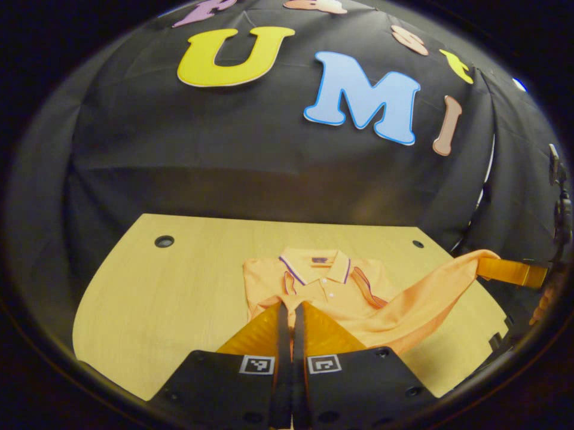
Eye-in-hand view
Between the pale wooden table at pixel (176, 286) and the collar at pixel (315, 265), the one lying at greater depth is the collar.
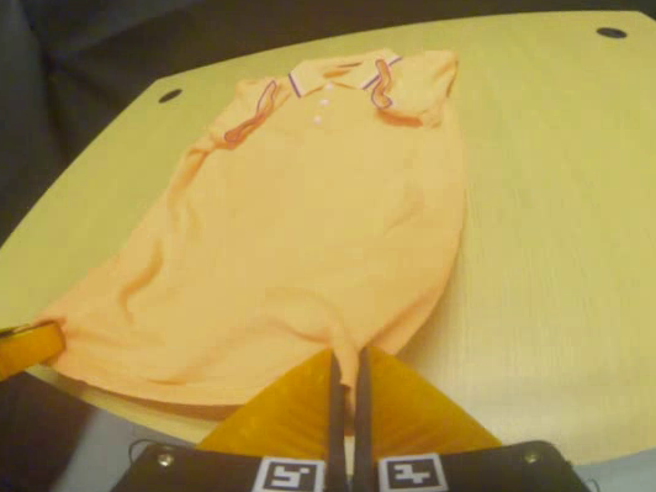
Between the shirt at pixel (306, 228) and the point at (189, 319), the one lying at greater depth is the shirt at pixel (306, 228).
